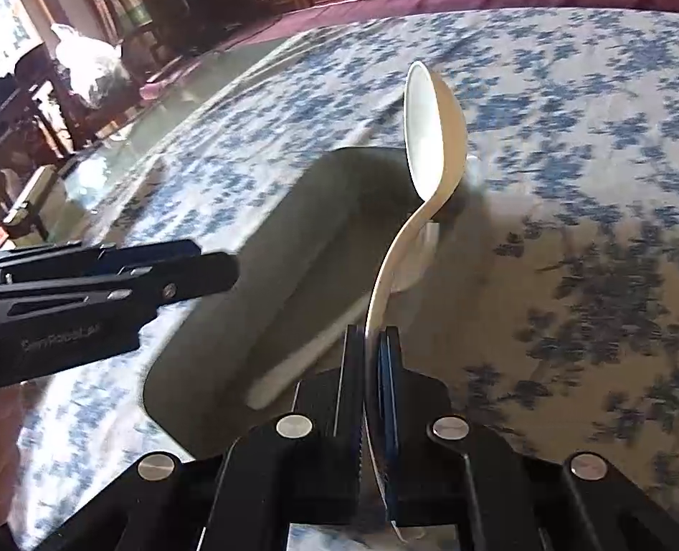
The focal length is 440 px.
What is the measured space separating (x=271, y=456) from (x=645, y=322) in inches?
7.79

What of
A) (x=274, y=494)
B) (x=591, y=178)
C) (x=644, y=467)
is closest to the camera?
(x=274, y=494)

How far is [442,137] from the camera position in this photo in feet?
0.475

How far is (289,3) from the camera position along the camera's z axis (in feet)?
4.826

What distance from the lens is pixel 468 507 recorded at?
64mm

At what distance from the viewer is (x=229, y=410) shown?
245 mm

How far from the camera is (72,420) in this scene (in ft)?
0.958

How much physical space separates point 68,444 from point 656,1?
114.4cm

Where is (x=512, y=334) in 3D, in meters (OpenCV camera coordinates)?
(0.088, 0.032, 0.214)

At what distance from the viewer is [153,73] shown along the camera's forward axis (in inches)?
60.28

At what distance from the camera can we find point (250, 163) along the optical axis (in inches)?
17.33

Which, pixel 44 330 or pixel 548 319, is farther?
pixel 548 319

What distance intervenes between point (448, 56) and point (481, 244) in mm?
313

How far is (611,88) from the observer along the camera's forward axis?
309 millimetres

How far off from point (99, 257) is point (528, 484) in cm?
19.9

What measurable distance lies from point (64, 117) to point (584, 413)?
64.89 inches

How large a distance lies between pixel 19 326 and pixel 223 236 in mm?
279

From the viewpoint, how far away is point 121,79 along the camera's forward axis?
1.584m

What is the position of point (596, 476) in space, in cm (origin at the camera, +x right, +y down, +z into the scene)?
(4.4, 3.7, 6.2)

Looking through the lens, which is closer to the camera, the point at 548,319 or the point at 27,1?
the point at 548,319

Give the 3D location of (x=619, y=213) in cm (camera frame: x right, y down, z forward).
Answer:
(17.2, -3.5, 23.0)

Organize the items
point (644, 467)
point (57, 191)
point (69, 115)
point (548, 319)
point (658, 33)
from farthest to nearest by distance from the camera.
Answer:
point (69, 115) → point (57, 191) → point (658, 33) → point (548, 319) → point (644, 467)

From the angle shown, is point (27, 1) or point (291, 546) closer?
point (291, 546)
